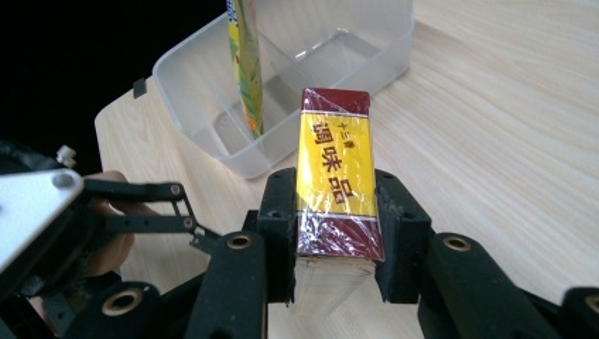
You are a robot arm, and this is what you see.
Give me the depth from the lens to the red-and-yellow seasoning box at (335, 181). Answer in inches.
3.4 in.
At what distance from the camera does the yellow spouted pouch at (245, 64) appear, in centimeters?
22.6 cm.
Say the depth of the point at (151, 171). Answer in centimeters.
36.8 cm.
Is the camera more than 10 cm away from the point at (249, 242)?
No.
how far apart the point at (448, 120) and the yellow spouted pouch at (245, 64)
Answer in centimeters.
18.2 cm.
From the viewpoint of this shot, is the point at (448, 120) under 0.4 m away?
Yes.
